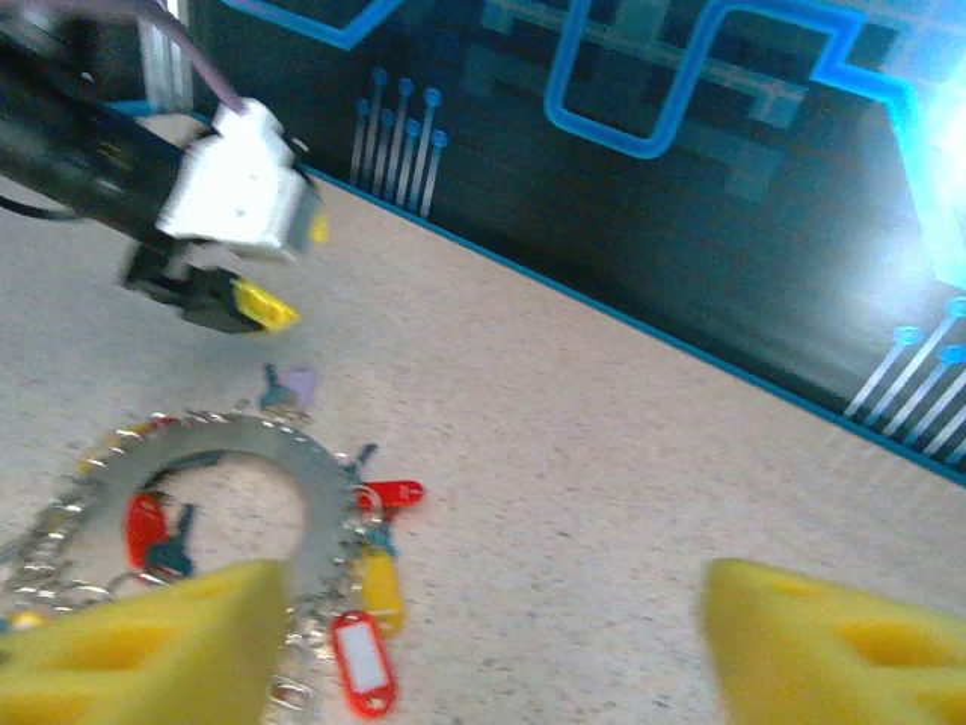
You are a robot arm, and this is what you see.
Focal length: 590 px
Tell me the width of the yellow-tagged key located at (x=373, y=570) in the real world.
0.020 metres.
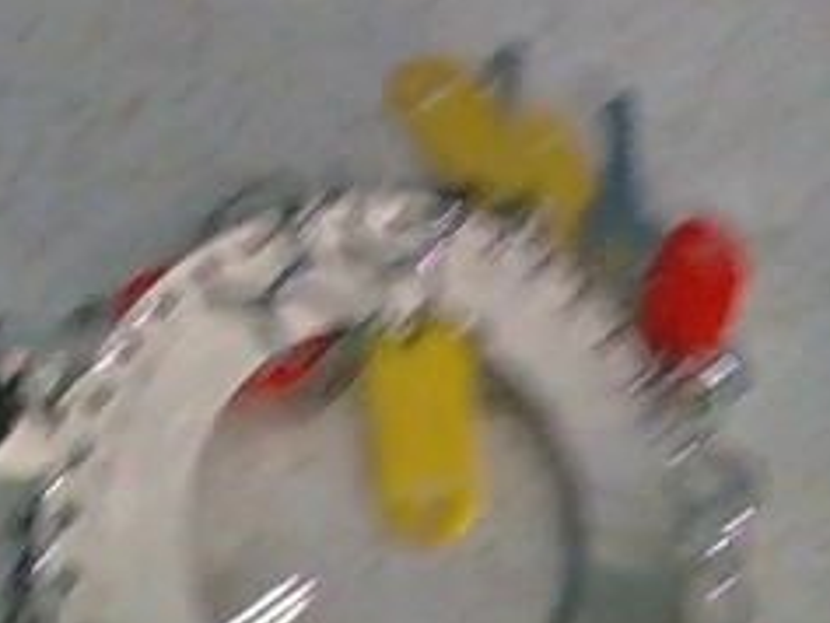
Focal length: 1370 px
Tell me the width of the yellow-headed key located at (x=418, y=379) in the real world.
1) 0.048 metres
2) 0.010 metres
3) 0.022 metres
3
